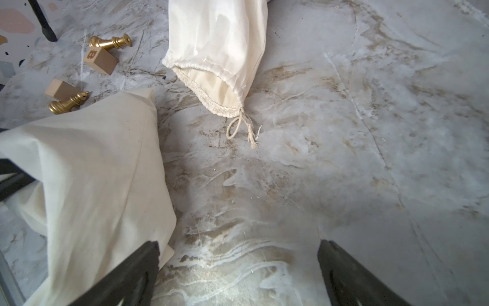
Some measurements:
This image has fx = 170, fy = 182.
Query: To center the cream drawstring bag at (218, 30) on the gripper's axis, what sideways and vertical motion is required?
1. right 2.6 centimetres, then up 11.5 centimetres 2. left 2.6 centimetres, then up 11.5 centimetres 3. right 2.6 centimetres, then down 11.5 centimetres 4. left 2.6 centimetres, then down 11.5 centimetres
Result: 2
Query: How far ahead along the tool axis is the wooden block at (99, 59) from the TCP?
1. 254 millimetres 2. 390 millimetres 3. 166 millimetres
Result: 1
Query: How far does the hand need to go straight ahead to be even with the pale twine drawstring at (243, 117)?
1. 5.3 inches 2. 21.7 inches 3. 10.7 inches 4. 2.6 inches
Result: 1
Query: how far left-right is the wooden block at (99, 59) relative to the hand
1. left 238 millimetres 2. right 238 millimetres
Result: 1
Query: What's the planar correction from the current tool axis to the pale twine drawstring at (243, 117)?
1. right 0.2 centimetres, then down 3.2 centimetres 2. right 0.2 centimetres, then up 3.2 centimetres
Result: 2
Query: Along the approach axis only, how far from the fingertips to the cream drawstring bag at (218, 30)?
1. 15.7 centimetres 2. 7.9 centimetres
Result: 1
